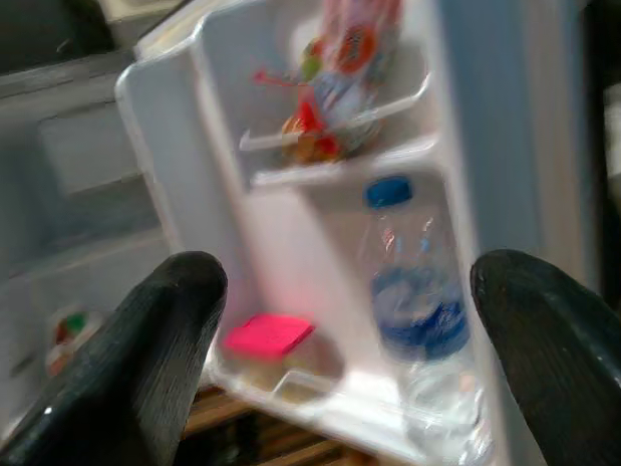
I want to know how far the spot at pixel (244,360) is from the camera. About 41.1 cm.
Give the depth of the spot at pixel (173,164) relative to the camera. Somewhere near 42.0 cm.
So how far away from us is the spot at pixel (347,81) in this picture? I'd say 24.0 cm.
How do the spot at pixel (387,232) and the spot at pixel (436,162) compare, which is closer to the camera? The spot at pixel (436,162), by the look of it.
Checking: how far is the spot at pixel (387,265) from my camera right now? Depth: 26.2 cm.
